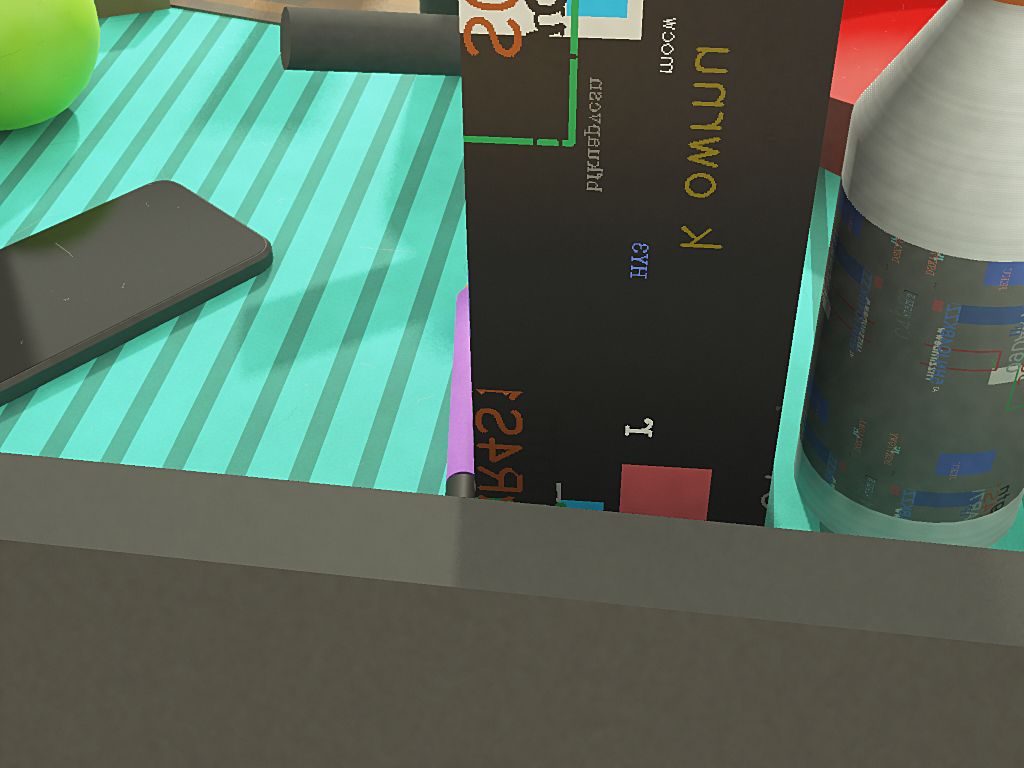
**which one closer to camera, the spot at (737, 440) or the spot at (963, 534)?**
the spot at (737, 440)

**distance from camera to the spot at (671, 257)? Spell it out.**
twenty-five centimetres

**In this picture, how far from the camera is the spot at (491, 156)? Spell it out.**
twenty-four centimetres

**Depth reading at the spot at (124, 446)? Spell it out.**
forty-two centimetres

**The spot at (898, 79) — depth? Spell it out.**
thirty-three centimetres

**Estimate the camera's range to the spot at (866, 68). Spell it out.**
sixty centimetres

